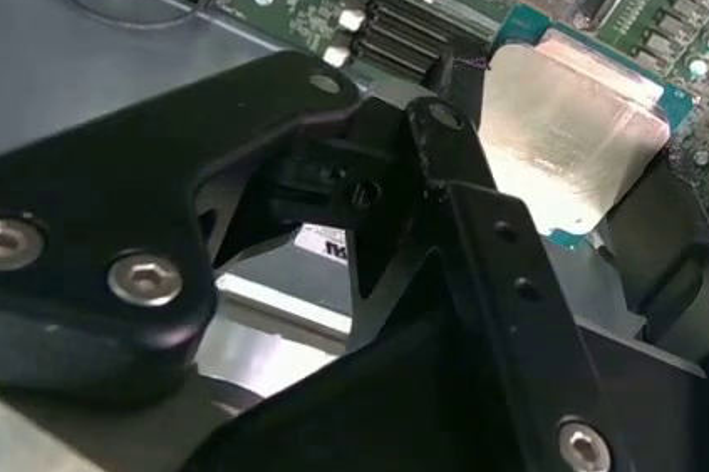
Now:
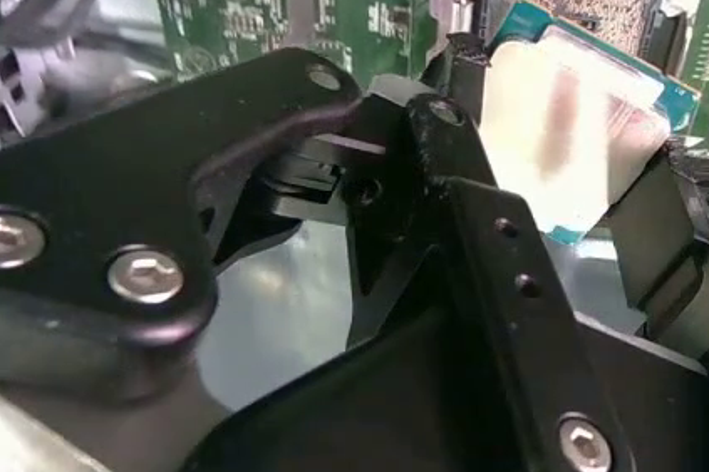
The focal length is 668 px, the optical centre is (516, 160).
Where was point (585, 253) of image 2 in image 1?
hidden
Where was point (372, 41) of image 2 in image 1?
out of view
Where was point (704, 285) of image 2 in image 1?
on the gripper
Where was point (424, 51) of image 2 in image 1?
out of view
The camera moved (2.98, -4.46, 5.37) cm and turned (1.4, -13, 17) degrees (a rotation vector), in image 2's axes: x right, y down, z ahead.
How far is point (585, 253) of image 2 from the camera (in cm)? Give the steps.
Match in image 1: hidden, so can't triangulate
Depth ≈ 28.3 cm
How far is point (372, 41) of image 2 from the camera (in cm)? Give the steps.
Match in image 1: out of view, so can't triangulate
Depth ≈ 23.7 cm
